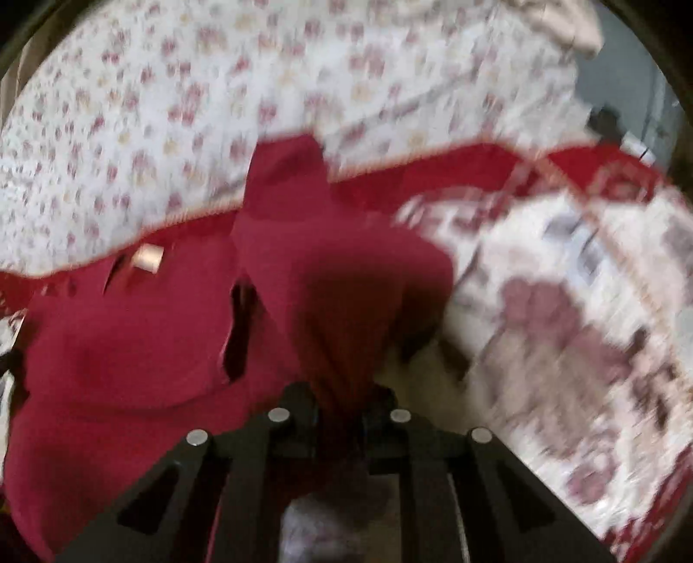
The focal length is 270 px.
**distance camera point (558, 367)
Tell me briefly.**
10.9 cm or so.

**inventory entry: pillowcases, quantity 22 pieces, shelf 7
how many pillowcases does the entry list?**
it lists 22 pieces.

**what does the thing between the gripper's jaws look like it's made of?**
soft fabric

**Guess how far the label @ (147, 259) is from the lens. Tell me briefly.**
22.7 cm or so.

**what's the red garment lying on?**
floral patterned bedding

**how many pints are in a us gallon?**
8 pints

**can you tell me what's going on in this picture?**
a black gripper is holding up part of a red garment over some floral patterned fabric.

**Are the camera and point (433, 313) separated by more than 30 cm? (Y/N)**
N.

